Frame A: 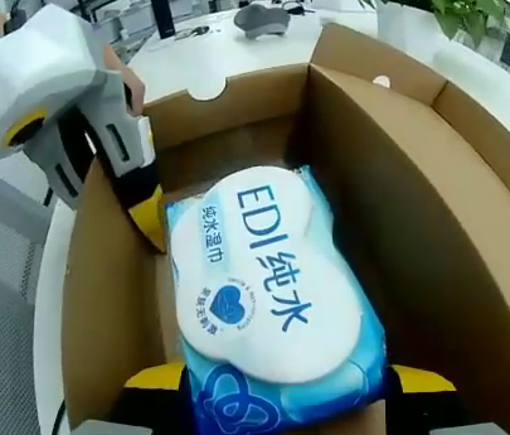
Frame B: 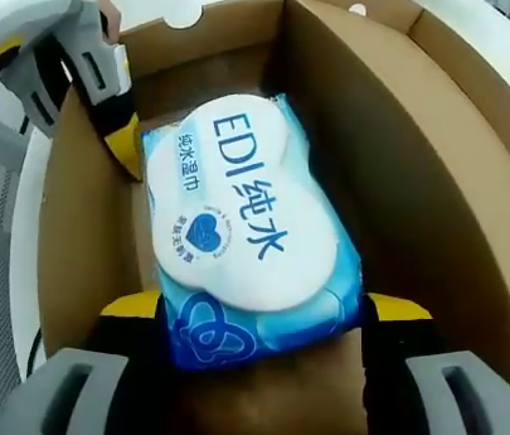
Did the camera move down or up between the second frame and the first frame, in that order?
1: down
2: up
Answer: 2
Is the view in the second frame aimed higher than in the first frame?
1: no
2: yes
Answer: 1
